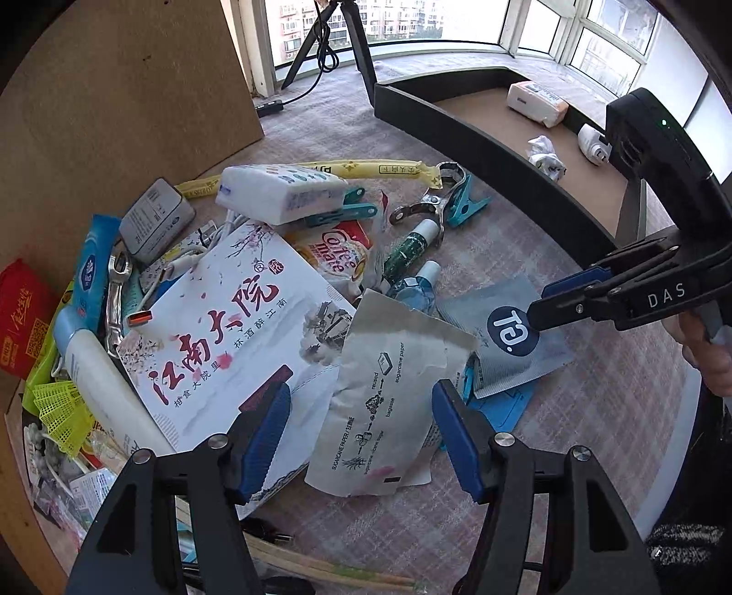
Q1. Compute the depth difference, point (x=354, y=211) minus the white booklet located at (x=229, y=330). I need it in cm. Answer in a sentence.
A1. Compared with the white booklet located at (x=229, y=330), point (x=354, y=211) is farther from the lens by 7.1 cm.

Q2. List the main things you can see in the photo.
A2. There is a white package with red Chinese writing, a beige paper packet, a grey packet, small bottles, a wrench, a white tube, a yellow mesh basket, a tissue pack, clips, a black-edged tray, cardboard and gripper devices.

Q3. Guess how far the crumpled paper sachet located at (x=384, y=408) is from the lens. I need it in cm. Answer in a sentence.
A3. The z-distance from the camera to the crumpled paper sachet located at (x=384, y=408) is 11.3 cm.

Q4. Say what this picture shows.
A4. A gripper with dark jaws and blue pads is held over a cluttered pile of household items and packets on a cloth-like surface near windows, with another gripper-like device held by a hand at the right.

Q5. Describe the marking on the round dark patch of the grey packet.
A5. It has white lettering that looks like "Ta." on a dark circle.

